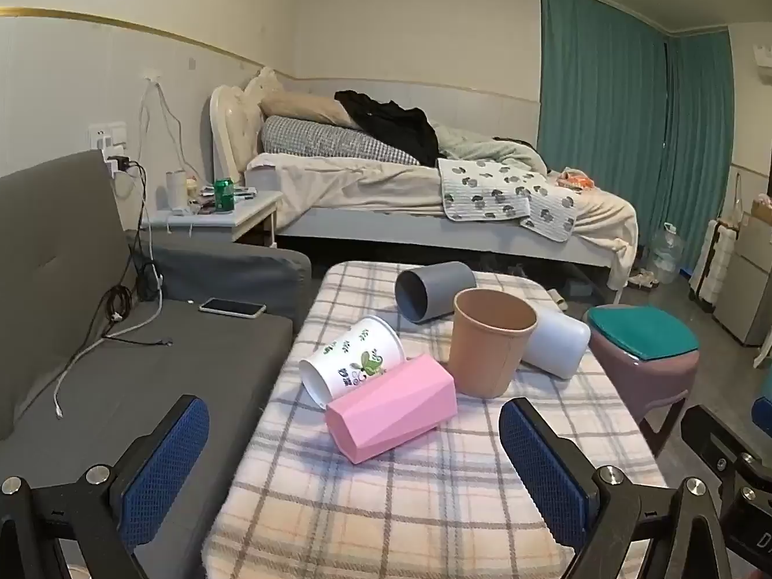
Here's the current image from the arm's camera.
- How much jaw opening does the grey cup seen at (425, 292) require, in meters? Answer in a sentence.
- Measured across, the grey cup seen at (425, 292) comes to 0.069 meters.
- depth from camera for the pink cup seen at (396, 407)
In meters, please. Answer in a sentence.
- The distance from the camera to the pink cup seen at (396, 407) is 0.260 meters.
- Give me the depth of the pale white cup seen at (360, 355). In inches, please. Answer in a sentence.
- The pale white cup seen at (360, 355) lies at roughly 12.3 inches from the camera.
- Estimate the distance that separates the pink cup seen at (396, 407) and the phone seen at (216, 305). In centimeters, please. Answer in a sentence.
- The vector from the pink cup seen at (396, 407) to the phone seen at (216, 305) has a length of 72.7 centimeters.
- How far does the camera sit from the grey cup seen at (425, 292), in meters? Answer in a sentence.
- The grey cup seen at (425, 292) has a depth from the camera of 0.473 meters.
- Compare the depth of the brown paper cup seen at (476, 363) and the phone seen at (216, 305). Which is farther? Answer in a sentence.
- Of the pair the brown paper cup seen at (476, 363) and the phone seen at (216, 305), the one farther out is the phone.
